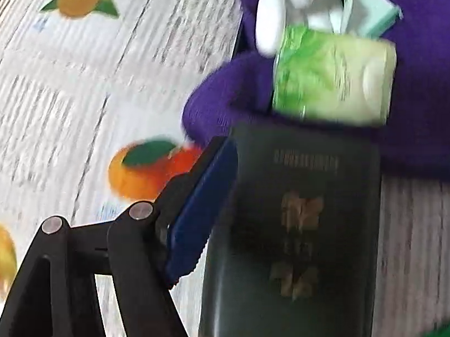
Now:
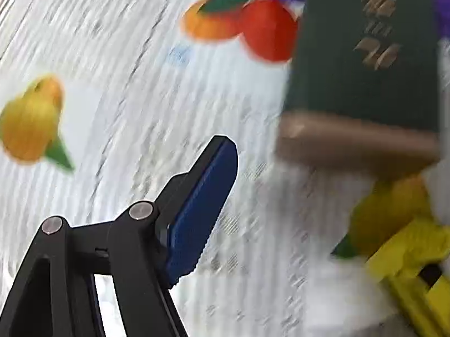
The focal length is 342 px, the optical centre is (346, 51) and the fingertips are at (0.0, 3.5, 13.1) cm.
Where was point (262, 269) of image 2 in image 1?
out of view
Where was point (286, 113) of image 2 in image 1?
out of view
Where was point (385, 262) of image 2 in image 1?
out of view
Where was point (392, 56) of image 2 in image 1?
[310, 285]
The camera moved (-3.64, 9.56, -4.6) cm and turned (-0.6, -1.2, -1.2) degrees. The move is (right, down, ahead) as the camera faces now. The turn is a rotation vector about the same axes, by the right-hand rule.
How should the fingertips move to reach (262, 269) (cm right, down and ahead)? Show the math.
In image 1: out of view, so can't triangulate
Depth ≈ 15.3 cm
Right of the camera ≈ -4.5 cm
Down from the camera ≈ 11.7 cm
From the fingertips = (right, down, depth) − fingertips = (-4.5, 11.7, 15.3) − (0.0, 3.5, 13.1) = (-4.5, 8.2, 2.2) cm
Between the fingers? no
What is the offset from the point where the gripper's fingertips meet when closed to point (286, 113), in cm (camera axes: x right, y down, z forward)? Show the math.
In image 1: out of view, so can't triangulate
Depth ≈ 14.7 cm
Right of the camera = (x − centre x) × depth ÷ focal length = (286 − 346) × 14.7 ÷ 342 = -2.6 cm
Down from the camera = (y − centre y) × depth ÷ focal length = (113 − 51) × 14.7 ÷ 342 = 2.7 cm
From the fingertips = (right, down, depth) − fingertips = (-2.6, 2.7, 14.7) − (0.0, 3.5, 13.1) = (-2.6, -0.8, 1.6) cm
Between the fingers? no
